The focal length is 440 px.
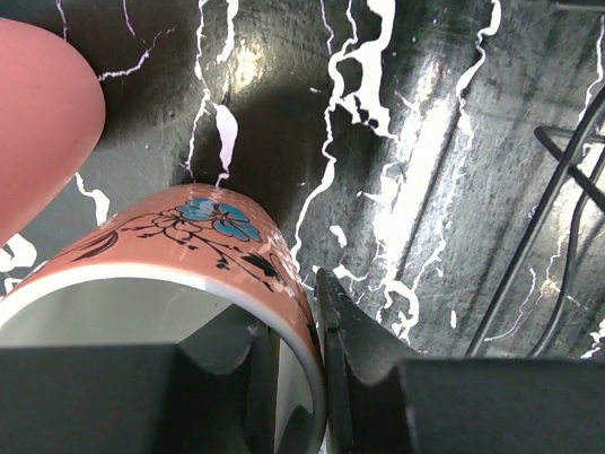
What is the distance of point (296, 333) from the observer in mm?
96

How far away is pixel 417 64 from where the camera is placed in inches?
6.07

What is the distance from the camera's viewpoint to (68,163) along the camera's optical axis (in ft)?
0.492

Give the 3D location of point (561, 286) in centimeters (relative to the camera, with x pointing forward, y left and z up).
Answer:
(19.1, -11.4, -2.6)

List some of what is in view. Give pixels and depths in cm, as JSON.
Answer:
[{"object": "terracotta mug", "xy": [189, 236], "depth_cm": 10.7}]

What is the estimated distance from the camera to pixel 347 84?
161 mm

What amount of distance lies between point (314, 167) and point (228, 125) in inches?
1.50

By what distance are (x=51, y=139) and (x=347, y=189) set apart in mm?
107

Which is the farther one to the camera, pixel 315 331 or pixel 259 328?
pixel 315 331

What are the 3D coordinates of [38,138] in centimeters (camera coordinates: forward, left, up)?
(13.0, 7.8, 2.6)

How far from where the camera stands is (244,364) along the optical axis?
0.219 ft

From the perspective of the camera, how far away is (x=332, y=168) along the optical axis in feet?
0.584

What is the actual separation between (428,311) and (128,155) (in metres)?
0.152

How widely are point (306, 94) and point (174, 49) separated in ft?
0.171

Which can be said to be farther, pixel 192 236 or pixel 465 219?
pixel 465 219

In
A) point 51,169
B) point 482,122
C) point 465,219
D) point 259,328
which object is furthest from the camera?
point 465,219

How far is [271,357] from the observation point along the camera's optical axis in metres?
0.095

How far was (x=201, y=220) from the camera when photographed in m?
0.121
